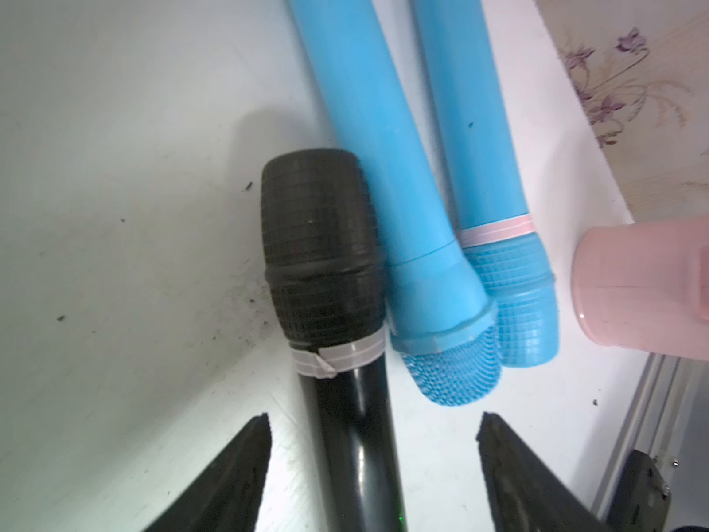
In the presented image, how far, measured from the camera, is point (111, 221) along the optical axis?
11.2 cm

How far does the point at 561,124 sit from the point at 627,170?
6.31 inches

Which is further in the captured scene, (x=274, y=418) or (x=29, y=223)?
(x=274, y=418)

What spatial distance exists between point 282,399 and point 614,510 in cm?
28.5

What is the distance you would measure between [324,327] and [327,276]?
0.02 meters

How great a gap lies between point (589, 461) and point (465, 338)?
0.21 metres

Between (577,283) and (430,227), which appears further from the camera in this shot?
(577,283)

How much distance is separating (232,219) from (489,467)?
12.4cm

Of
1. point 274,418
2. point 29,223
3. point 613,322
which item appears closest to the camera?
point 29,223

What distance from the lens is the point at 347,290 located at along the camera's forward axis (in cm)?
9.7

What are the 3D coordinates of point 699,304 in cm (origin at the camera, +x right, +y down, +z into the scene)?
(19.2, 2.0, 15.1)

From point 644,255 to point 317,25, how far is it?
8.94 inches

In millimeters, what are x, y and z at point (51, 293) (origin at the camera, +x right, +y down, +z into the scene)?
(-99, 8, 106)

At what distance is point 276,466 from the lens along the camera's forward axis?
13.2 centimetres

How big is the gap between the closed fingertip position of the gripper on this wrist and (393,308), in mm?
48

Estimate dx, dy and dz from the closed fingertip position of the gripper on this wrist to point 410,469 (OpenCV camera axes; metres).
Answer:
(0.023, 0.052, 0.062)

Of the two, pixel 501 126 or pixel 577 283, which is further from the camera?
pixel 577 283

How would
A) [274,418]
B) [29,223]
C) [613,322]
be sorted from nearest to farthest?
[29,223]
[274,418]
[613,322]

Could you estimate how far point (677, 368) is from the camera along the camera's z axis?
0.28m

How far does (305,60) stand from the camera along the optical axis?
0.14 metres

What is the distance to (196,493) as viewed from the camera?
6.8 cm

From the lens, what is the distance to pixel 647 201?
0.30m

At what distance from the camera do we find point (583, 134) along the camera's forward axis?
0.23 m

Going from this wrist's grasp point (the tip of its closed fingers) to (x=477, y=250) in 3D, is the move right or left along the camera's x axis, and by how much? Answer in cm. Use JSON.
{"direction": "right", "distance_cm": 5.5}

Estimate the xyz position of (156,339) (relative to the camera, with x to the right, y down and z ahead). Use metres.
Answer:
(-0.072, 0.025, 0.116)

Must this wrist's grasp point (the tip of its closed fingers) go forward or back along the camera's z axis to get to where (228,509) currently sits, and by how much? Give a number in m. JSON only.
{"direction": "back", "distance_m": 0.020}

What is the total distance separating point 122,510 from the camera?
112 millimetres
